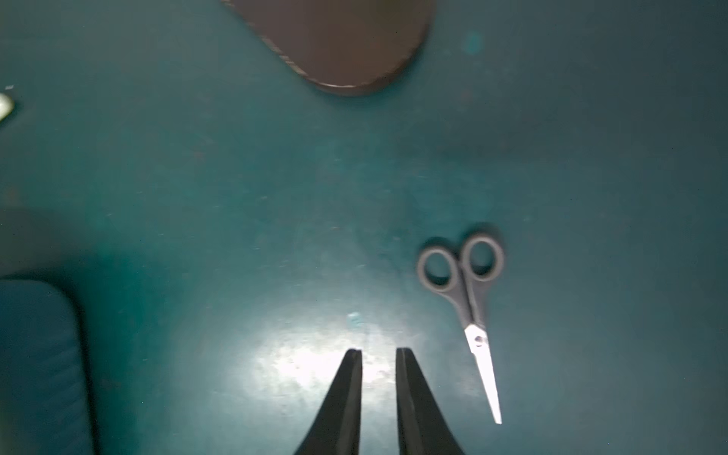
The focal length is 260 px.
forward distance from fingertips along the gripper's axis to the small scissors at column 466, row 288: 9.2 cm
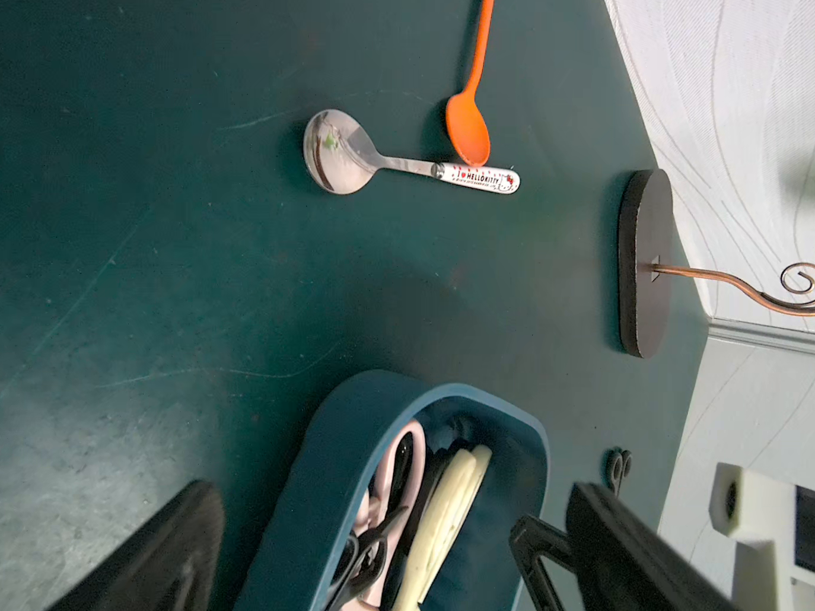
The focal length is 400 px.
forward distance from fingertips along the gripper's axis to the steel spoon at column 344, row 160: 12.8 cm
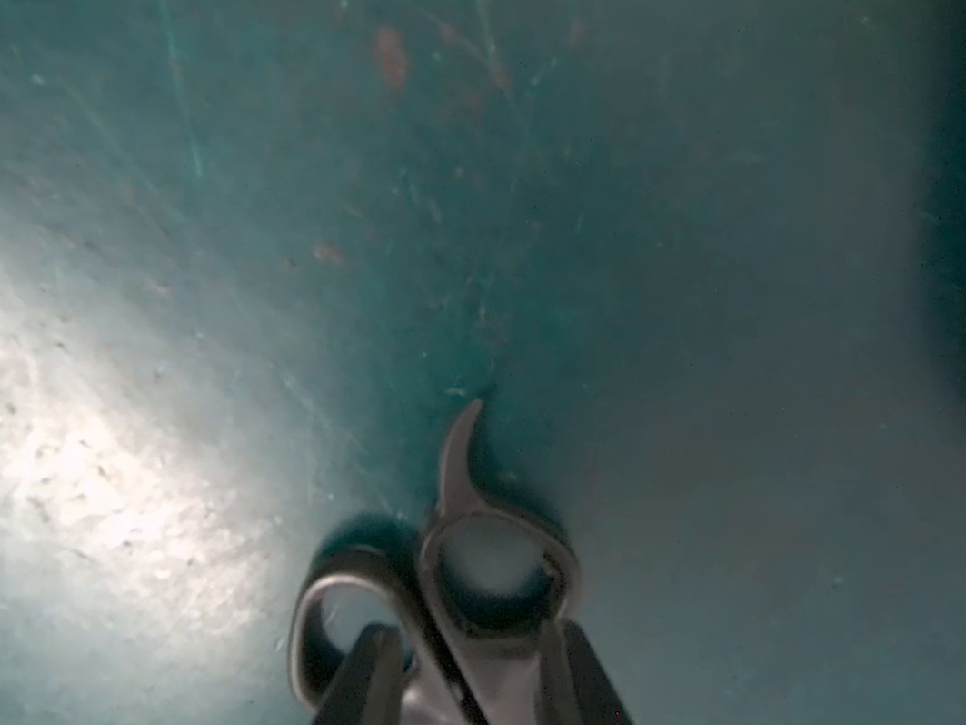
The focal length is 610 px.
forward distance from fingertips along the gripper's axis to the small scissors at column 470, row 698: 1.0 cm
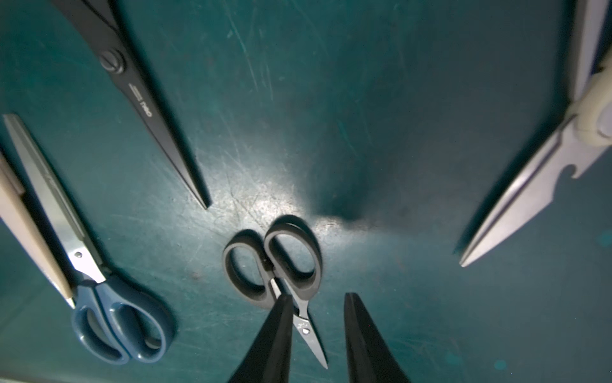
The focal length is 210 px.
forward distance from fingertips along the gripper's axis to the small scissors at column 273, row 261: 3.6 cm
